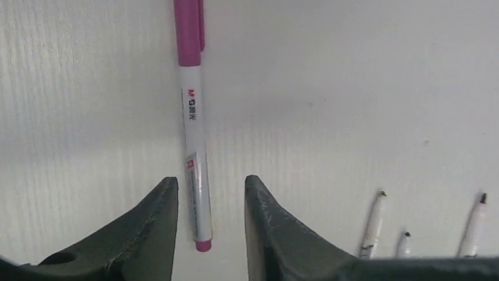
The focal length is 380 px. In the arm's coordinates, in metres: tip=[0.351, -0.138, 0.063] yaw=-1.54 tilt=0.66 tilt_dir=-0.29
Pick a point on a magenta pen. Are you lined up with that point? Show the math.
Magenta pen: pixel (192, 138)
Going straight down, the gripper lands at: (194, 151)
Offset right in the picture ≈ -0.002 m
Offset up in the picture ≈ 0.007 m
Picture right, in the arm's axes = (cos(yaw), sin(yaw)) = (cos(-1.54), sin(-1.54)) = (0.031, -1.000)
Picture up, in the arm's axes = (-sin(yaw), cos(yaw)) = (1.000, 0.031)
Move = offset right × picture right + offset up × picture up = -0.002 × (0.031, -1.000) + 0.007 × (1.000, 0.031) = (0.007, 0.002) m
New position = tip + move = (0.351, -0.138) + (0.007, 0.002) = (0.358, -0.136) m
Length of the move = √(0.007² + 0.002²) = 0.007 m
Lined up (within 0.02 m)? 0.007 < 0.02, so yes
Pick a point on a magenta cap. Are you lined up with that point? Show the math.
Magenta cap: pixel (187, 15)
Going straight down, the gripper lands at: (194, 151)
Offset right in the picture ≈ -0.004 m
Offset up in the picture ≈ 0.066 m
Picture right, in the arm's axes = (cos(yaw), sin(yaw)) = (cos(-1.54), sin(-1.54)) = (0.031, -1.000)
Picture up, in the arm's axes = (-sin(yaw), cos(yaw)) = (1.000, 0.031)
Move = offset right × picture right + offset up × picture up = -0.004 × (0.031, -1.000) + 0.066 × (1.000, 0.031) = (0.066, 0.006) m
New position = tip + move = (0.351, -0.138) + (0.066, 0.006) = (0.417, -0.132) m
Length of the move = √(0.066² + 0.006²) = 0.066 m
Lined up (within 0.02 m)? 0.066 ≥ 0.02, so no
